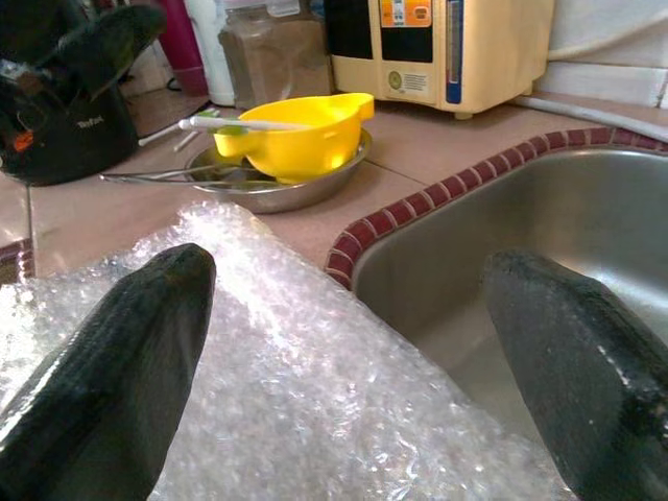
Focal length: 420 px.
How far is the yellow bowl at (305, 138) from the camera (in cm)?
34.0
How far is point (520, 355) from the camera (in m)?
0.085
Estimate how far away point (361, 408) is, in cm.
13.7
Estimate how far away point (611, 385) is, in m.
0.059
